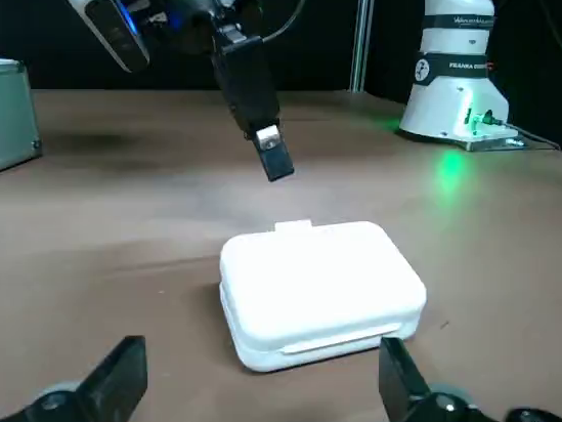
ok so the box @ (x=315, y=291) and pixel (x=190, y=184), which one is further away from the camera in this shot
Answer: Pixel (x=190, y=184).
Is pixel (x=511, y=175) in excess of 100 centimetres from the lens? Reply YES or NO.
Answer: NO.
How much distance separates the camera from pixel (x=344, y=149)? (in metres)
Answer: Around 0.641 metres.
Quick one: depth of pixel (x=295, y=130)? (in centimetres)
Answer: Around 74.6 centimetres.
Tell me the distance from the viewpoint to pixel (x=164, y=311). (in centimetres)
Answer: Around 24.9 centimetres.
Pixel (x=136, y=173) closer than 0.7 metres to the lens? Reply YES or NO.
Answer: YES.
